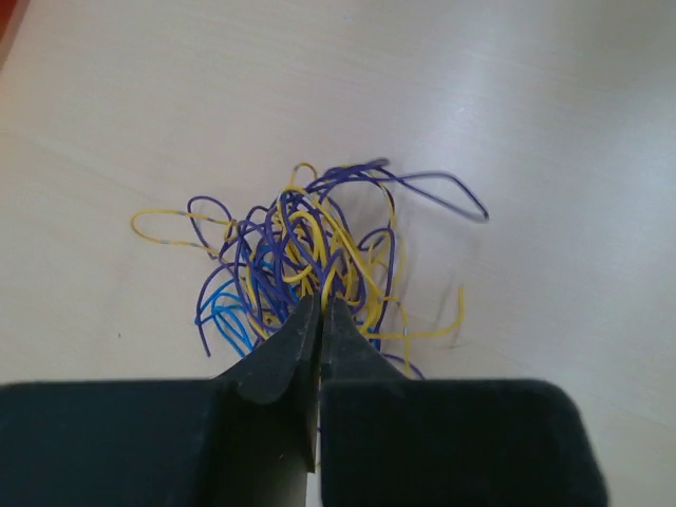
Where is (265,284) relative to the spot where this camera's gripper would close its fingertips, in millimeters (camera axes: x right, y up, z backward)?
(-30, 4, -47)

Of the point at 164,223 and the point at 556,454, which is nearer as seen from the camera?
the point at 556,454

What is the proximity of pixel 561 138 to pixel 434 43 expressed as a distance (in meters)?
0.08

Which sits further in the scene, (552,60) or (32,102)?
(32,102)

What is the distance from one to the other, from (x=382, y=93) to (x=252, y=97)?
7.6 centimetres

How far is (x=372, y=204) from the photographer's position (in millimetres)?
218

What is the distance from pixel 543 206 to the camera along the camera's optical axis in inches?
7.78

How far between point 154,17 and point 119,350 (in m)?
0.21

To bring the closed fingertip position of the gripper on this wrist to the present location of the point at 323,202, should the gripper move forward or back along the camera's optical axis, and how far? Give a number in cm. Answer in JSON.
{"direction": "forward", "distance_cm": 7.3}

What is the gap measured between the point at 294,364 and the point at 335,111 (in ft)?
0.57

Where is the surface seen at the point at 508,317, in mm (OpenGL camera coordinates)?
(80, -28, -198)

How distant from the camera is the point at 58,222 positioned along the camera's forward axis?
0.26 metres

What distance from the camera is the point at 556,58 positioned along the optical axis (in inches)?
7.92

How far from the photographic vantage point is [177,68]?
0.25 meters

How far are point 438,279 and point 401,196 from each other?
0.152 feet

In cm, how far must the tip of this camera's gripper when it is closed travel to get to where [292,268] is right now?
4.4

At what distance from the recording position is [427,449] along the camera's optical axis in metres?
0.03

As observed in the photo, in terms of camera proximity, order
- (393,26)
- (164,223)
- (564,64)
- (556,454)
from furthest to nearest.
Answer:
(164,223)
(393,26)
(564,64)
(556,454)

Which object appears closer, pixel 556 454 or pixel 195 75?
pixel 556 454

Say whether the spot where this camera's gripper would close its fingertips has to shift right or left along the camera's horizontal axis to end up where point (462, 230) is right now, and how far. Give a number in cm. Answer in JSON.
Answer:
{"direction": "right", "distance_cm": 6.6}

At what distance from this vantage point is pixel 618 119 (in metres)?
0.19

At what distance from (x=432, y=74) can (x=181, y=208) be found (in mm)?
160

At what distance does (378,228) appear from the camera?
216mm

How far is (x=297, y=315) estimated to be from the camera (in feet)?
0.40

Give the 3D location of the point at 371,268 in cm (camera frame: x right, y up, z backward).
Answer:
(1.6, -0.5, -21.5)

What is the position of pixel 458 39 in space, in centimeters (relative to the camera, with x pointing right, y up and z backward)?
(6.1, 11.4, -21.3)

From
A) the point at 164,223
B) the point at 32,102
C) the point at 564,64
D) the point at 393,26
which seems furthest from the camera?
the point at 32,102
